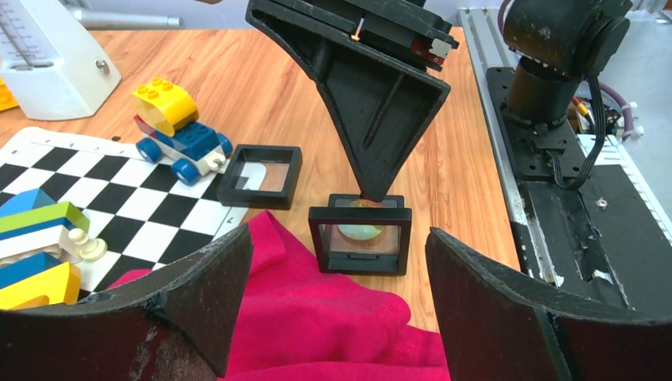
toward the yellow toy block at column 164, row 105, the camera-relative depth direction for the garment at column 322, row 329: farther
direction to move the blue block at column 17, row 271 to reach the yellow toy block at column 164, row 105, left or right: right
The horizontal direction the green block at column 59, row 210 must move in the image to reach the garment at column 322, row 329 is right.
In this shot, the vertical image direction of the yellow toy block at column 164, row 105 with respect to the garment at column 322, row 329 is up.
